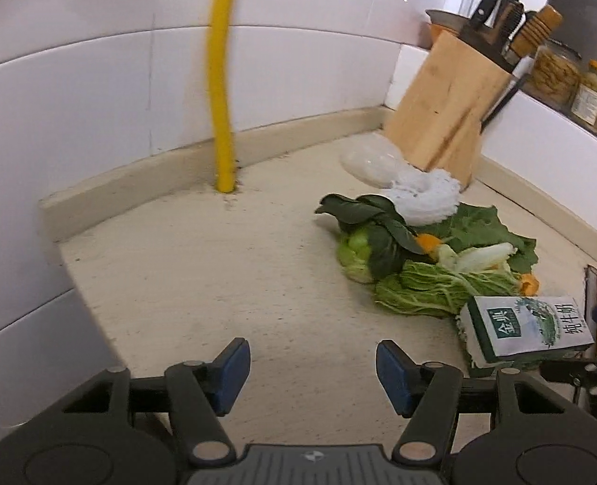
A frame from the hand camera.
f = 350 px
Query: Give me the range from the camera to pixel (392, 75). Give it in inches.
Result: approximately 22.1 inches
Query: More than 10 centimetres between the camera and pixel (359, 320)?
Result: yes
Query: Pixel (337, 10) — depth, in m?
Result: approximately 0.381 metres
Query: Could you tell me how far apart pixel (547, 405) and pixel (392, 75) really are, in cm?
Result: approximately 60.7 centimetres
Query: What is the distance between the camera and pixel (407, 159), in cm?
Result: approximately 50.0 centimetres
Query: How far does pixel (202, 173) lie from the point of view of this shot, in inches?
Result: approximately 14.3 inches
